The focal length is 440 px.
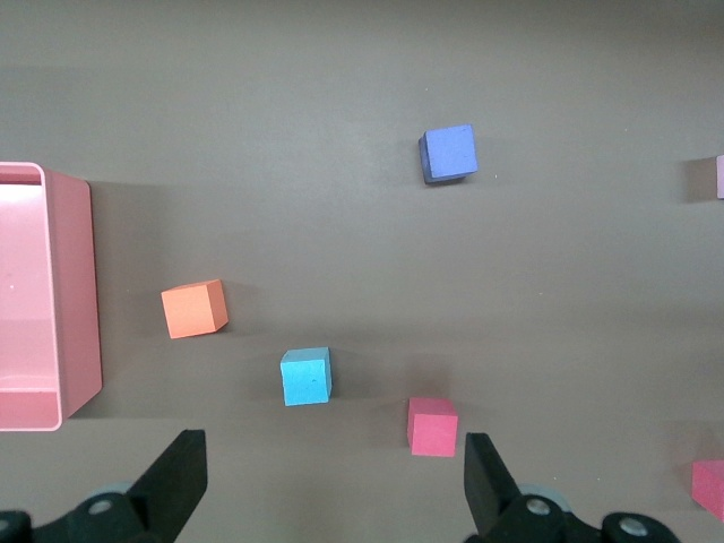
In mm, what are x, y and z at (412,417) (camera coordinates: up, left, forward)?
(-195, -65, 604)

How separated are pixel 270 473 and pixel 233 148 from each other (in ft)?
1.56

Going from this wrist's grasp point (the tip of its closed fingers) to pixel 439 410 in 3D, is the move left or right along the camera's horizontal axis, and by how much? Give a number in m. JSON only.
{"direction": "right", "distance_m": 0.112}

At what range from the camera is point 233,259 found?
0.61 meters

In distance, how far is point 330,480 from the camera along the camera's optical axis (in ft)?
2.15

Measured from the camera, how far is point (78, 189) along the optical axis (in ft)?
1.86

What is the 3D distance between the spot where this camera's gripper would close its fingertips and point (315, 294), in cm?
46.4

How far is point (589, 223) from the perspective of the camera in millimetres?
617

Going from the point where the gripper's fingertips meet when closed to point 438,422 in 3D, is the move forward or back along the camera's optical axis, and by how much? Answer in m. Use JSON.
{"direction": "forward", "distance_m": 0.420}

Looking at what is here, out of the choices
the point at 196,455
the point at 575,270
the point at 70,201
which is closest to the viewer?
the point at 196,455

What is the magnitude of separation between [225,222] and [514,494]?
1.847 ft

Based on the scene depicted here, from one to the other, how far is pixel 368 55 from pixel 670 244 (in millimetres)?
501

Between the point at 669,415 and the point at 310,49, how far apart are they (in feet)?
2.43

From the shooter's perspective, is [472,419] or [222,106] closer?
[222,106]

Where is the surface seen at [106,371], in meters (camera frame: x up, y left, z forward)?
(-0.138, 0.375, 0.630)

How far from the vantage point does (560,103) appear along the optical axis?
0.60 metres

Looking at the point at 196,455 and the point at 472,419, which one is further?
the point at 472,419

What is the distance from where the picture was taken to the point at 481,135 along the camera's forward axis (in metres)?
0.60

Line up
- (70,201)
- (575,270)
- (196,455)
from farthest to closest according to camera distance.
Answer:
1. (575,270)
2. (70,201)
3. (196,455)

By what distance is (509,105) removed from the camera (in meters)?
0.60

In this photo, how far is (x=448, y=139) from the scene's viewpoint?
54.5 centimetres

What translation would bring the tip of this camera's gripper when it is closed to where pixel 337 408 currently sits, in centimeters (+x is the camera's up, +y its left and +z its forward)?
(-13.3, 3.1, 47.9)

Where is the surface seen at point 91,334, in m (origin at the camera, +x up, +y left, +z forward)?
(-0.080, 0.377, 0.598)

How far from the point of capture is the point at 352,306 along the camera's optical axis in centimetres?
62.6

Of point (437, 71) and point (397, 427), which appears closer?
point (437, 71)

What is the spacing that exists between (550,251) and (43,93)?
726 mm

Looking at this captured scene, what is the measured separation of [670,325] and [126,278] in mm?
787
